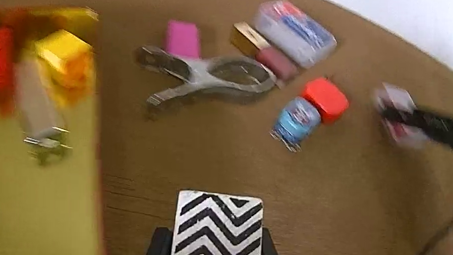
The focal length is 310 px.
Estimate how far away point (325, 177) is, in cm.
27.5
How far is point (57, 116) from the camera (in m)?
0.203
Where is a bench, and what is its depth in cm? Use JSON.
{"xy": [317, 168], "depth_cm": 27.6}
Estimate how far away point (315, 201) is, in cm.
25.8
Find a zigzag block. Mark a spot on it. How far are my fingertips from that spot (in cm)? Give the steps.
Where the fingertips would meet: pixel (212, 230), depth ≈ 13.1 cm
Zigzag block: pixel (217, 235), depth ≈ 10.3 cm
Forward = object depth − fingertip depth = 10.3 − 13.1 = -2.8 cm
Right of the fingertips ≈ 0.2 cm
Down from the fingertips ≈ -0.6 cm
Total distance = √(forward² + right² + down²) = √((-2.8)² + 0.2² + (-0.6)²) = 2.9 cm
